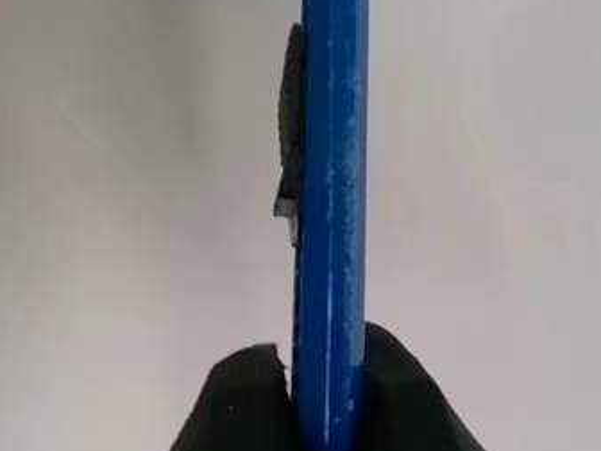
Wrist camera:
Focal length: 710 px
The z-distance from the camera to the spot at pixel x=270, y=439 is 6.6 cm.
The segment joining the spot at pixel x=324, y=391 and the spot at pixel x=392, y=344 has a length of 1.3 cm.
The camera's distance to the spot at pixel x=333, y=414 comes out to 7.1 cm.
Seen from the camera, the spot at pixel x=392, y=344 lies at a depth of 8.2 cm.
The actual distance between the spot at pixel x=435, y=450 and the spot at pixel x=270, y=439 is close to 1.6 cm.
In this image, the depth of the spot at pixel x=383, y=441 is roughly 6.7 cm.
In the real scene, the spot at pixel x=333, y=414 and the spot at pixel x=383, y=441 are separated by 0.7 cm, point to point.
